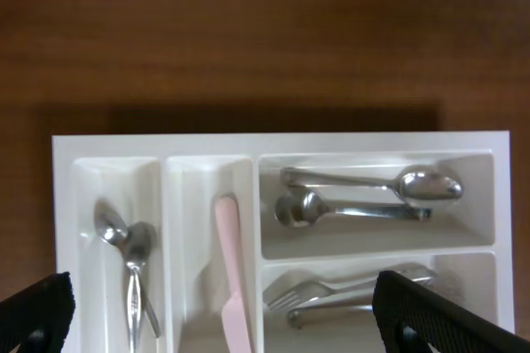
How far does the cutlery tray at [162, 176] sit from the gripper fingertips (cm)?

20.6 centimeters.

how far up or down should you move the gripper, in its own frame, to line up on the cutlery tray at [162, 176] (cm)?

Down 5.5 centimeters.

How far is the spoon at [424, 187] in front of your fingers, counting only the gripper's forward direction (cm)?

23.3 centimeters.

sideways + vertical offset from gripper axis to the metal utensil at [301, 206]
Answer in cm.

Right 7.8 centimeters, then down 9.9 centimeters.

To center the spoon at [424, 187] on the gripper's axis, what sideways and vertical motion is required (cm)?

Right 21.6 centimeters, then down 8.9 centimeters.

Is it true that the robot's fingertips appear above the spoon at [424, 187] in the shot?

No.

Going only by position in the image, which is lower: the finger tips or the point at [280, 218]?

The finger tips.

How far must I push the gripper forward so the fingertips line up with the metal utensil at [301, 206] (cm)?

21.1 centimeters.

